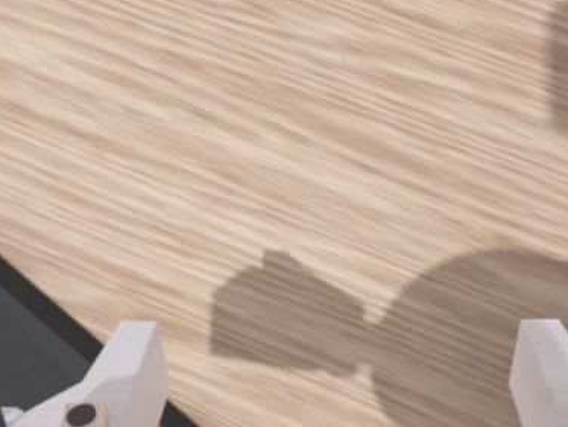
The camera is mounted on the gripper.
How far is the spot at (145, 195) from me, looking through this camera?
approximately 188 millimetres
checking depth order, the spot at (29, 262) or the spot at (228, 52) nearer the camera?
the spot at (228, 52)
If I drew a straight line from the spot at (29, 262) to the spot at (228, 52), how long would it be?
approximately 91 millimetres
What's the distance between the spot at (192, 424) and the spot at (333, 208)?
approximately 83 millimetres
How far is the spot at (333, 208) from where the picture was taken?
approximately 174 millimetres
